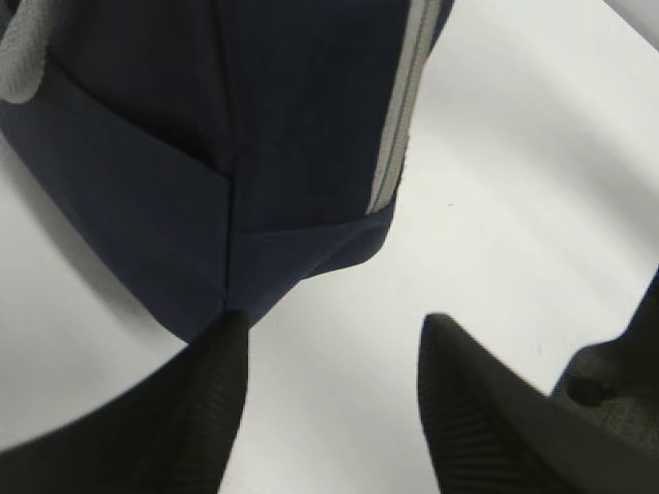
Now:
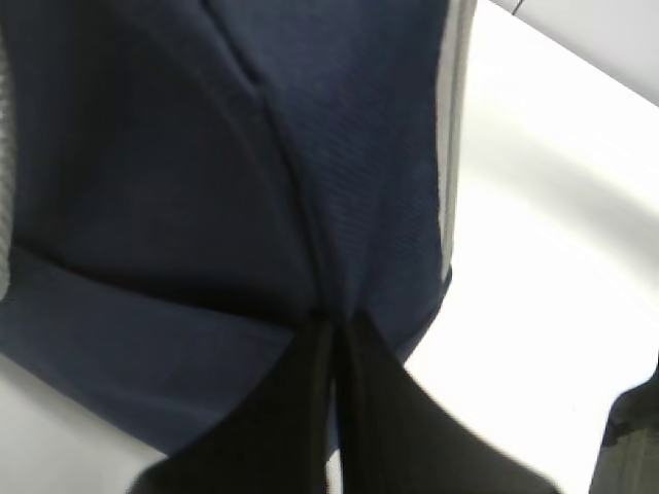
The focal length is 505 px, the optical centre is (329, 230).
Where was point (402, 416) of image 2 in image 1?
on the gripper
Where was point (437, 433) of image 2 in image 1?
on the gripper
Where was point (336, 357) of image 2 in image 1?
on the gripper
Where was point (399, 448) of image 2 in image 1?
on the gripper
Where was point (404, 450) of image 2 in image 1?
on the gripper
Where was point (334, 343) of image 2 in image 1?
on the gripper
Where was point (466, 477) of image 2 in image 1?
on the gripper
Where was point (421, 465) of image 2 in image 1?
on the gripper
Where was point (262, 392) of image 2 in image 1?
on the gripper
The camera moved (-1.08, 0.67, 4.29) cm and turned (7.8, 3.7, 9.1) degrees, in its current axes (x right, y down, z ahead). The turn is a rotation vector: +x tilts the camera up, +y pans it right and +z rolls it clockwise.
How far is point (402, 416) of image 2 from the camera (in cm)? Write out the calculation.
Same point in image 1: it moves with the camera, so can't triangulate
Estimated depth ≈ 7.4 cm
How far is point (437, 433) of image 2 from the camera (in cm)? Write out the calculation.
Same point in image 1: it moves with the camera, so can't triangulate
Estimated depth ≈ 7.0 cm
